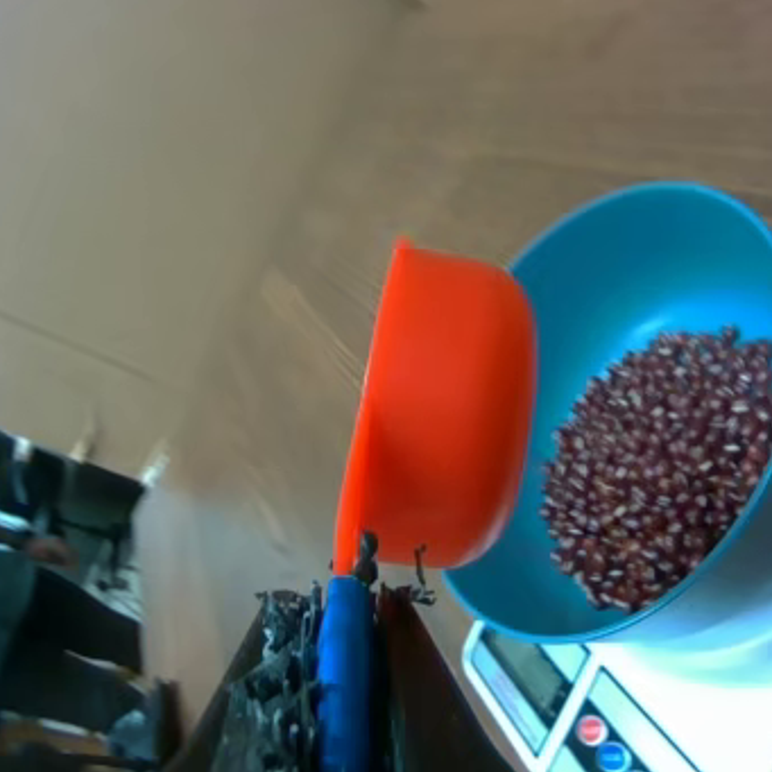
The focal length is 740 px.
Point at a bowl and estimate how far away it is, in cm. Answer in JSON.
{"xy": [664, 261], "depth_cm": 29.7}
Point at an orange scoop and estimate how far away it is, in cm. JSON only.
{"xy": [442, 431], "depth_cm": 12.0}
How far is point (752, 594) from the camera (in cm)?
22.3
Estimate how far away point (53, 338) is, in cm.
97.4
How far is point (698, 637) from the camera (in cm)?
25.2
